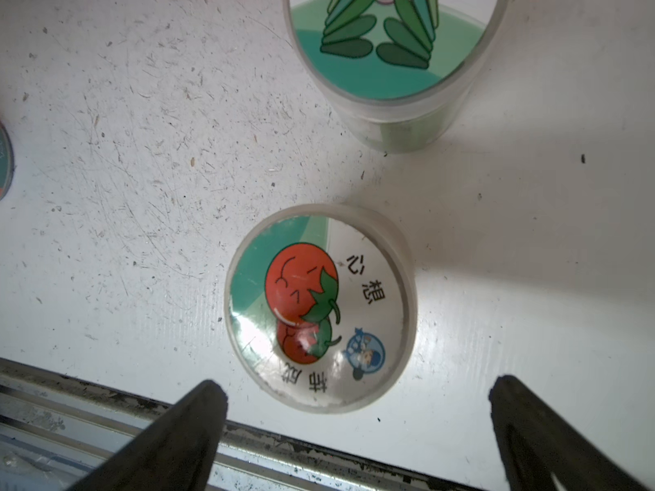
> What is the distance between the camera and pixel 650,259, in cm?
Close to 15.0 cm.
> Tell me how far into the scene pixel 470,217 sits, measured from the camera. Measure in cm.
It's roughly 17.5 cm from the lens.
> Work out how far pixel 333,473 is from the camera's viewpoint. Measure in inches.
Depth: 8.7 in.
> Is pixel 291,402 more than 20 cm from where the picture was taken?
No.
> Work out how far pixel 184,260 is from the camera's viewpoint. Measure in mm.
I'd estimate 235 mm.
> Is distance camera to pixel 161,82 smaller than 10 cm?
No.
